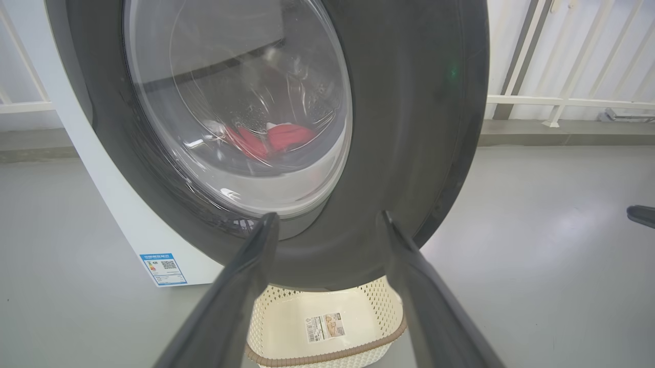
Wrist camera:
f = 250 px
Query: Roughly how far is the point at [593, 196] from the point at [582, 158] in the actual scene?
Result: 38.3 cm
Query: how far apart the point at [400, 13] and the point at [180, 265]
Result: 59.5 cm
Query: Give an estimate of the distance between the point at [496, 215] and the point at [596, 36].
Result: 122.3 cm
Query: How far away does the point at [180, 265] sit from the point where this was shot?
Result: 52.9 cm
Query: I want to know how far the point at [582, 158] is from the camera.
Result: 116.0 cm
